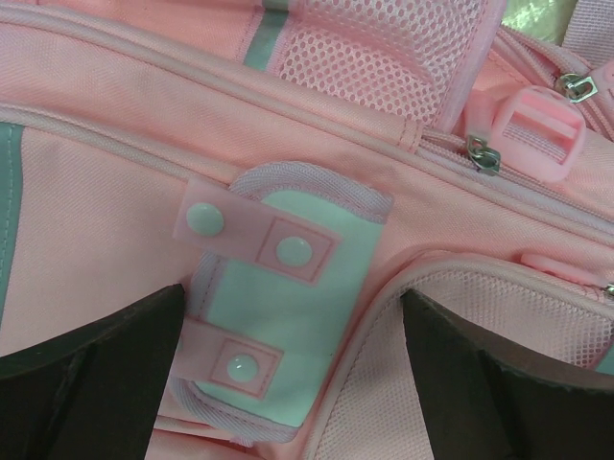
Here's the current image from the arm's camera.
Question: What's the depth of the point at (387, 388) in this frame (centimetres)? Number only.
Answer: 15.7

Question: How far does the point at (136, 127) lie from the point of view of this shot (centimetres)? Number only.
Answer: 13.3

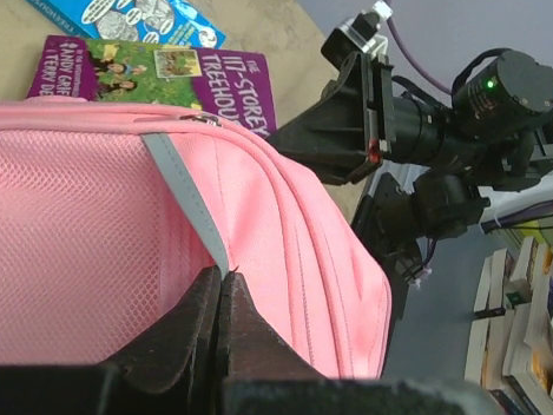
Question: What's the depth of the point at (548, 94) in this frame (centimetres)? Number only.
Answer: 36.7

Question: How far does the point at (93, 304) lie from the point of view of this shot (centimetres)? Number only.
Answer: 15.0

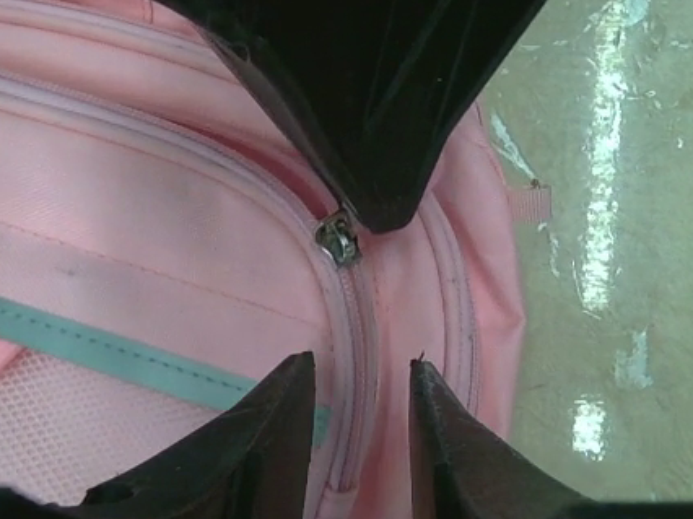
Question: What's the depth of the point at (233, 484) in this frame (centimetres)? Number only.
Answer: 8.1

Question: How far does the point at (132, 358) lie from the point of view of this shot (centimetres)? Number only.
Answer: 17.2

